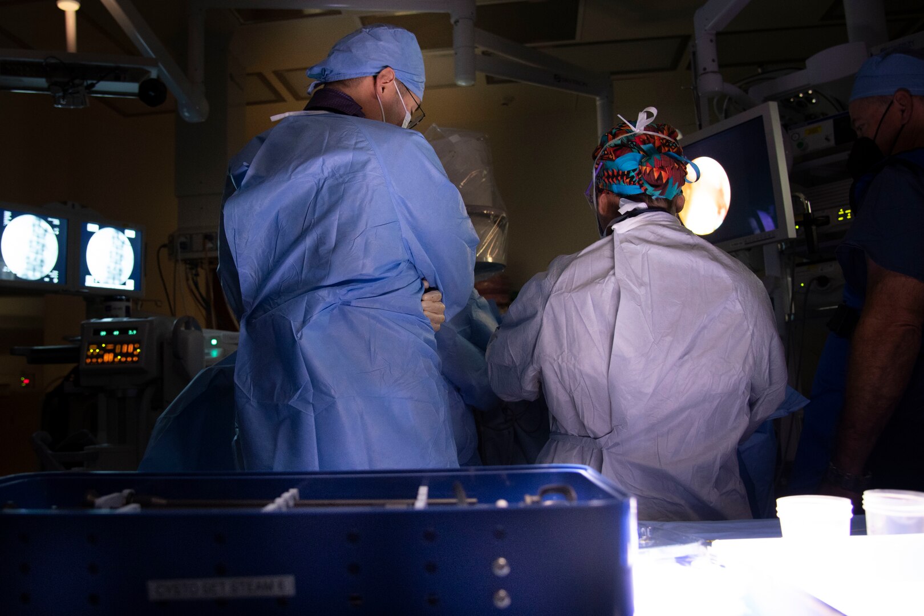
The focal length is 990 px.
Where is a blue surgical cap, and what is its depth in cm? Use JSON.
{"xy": [373, 57], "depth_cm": 182.4}
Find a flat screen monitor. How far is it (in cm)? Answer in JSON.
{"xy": [739, 182], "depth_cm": 257.4}
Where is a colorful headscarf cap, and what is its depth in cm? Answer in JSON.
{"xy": [641, 159], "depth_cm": 184.2}
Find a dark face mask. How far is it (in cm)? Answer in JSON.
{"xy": [866, 152], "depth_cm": 204.5}
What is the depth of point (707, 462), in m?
1.720
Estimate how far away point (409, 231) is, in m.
1.651
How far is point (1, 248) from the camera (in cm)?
295.1
